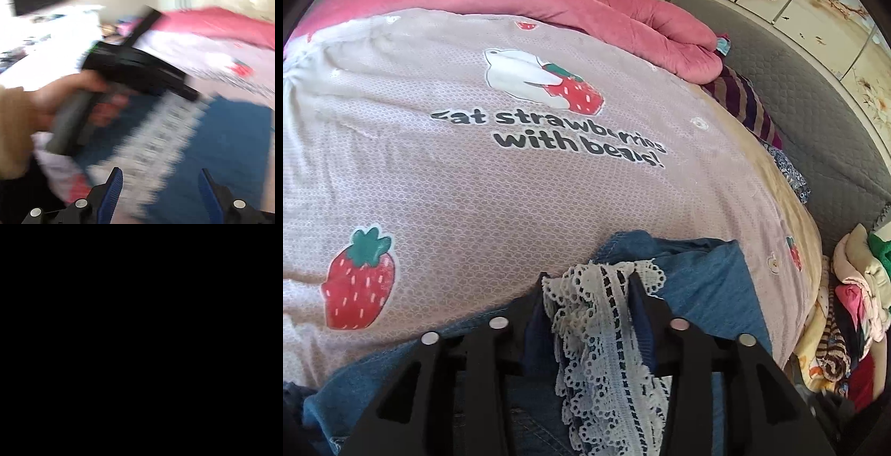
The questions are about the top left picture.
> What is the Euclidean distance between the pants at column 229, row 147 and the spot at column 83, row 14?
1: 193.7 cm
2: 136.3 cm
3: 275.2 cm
1
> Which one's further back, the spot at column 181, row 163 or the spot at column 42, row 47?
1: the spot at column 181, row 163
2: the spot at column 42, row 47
2
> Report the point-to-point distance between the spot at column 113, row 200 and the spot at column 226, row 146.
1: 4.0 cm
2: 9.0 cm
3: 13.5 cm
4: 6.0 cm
3
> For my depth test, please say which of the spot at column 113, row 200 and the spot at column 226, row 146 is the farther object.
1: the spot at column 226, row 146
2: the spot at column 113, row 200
1
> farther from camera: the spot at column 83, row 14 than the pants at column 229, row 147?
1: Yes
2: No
1
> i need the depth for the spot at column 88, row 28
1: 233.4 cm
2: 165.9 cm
2
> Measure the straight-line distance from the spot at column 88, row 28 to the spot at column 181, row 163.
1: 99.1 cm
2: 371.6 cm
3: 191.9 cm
3
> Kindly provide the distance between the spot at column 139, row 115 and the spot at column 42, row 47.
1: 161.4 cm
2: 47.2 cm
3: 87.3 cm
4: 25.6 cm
1
